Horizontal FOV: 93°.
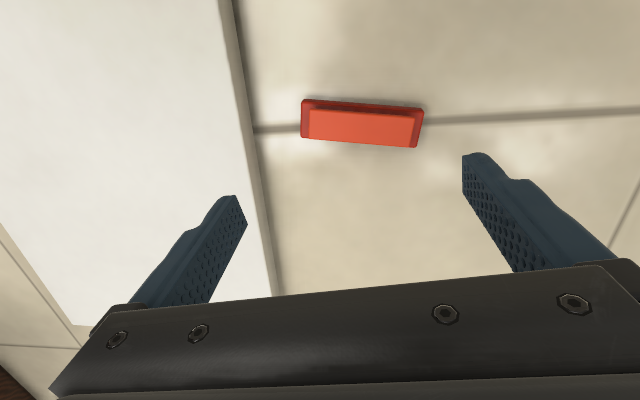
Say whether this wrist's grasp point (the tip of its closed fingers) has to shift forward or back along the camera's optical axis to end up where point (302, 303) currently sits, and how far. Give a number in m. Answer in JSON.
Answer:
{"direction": "back", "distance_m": 0.087}

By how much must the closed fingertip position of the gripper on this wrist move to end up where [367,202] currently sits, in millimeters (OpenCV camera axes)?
(44, 6, 209)

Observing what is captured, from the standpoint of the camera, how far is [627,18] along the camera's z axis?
24.7 centimetres

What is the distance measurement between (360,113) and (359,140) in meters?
0.026

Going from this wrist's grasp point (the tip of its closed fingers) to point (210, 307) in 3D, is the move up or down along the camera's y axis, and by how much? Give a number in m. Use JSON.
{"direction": "down", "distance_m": 0.029}

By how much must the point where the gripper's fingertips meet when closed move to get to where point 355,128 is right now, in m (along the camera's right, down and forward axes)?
(0.022, -0.065, 0.139)

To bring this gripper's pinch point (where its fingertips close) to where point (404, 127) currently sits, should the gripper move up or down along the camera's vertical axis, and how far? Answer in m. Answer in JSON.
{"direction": "up", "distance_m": 0.065}

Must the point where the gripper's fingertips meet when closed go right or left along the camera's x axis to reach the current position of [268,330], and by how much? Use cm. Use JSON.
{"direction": "left", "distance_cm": 2.3}

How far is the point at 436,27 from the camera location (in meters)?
0.264

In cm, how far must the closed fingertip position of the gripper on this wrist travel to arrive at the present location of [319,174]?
19.9

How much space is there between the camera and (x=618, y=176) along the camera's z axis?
0.314 m

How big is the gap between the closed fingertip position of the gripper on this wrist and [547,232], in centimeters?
8.6

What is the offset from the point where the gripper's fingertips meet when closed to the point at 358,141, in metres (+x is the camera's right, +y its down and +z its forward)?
(0.026, -0.054, 0.145)

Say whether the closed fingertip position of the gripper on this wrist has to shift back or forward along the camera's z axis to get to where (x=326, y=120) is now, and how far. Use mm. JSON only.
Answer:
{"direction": "forward", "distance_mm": 138}

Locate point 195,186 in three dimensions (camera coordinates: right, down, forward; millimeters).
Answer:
(-137, -15, 334)

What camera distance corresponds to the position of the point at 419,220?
0.366 m

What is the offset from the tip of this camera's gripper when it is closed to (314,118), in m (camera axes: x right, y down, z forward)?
(-0.017, -0.075, 0.138)

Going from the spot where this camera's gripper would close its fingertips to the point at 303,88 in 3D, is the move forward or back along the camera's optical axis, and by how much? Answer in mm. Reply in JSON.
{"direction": "forward", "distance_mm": 150}

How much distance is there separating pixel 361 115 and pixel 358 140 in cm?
2.4

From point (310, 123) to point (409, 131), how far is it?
0.095m
